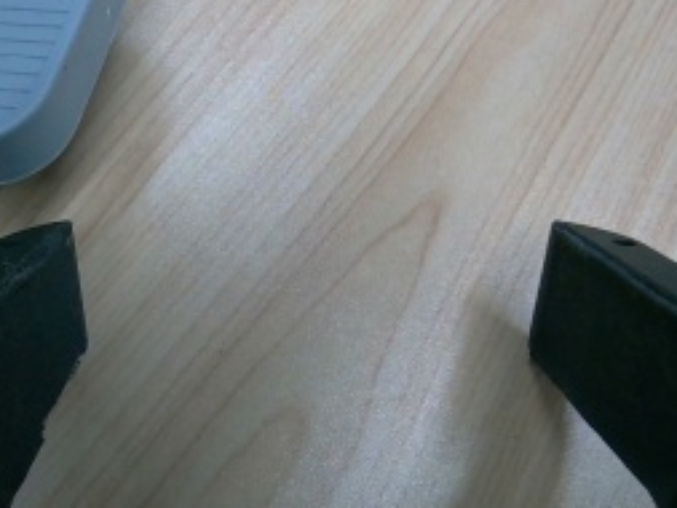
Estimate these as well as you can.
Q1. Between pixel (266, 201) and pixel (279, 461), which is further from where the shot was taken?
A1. pixel (266, 201)

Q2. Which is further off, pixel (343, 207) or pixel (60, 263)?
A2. pixel (343, 207)

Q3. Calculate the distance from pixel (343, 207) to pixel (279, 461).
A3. ~50 millimeters

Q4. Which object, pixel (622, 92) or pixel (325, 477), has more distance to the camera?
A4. pixel (622, 92)

